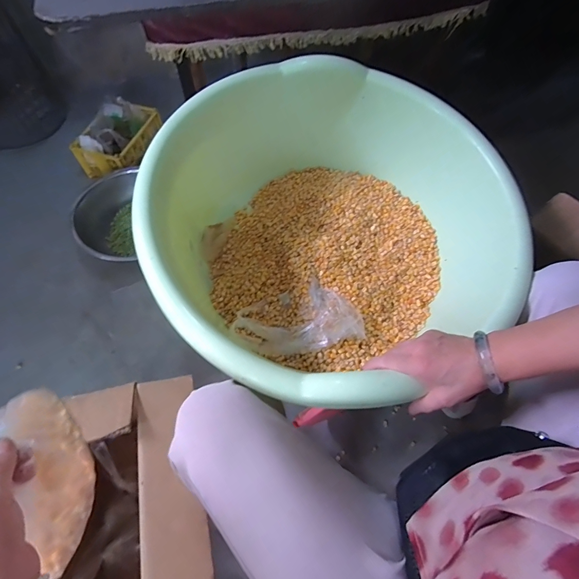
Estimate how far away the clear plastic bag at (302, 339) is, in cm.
57.3
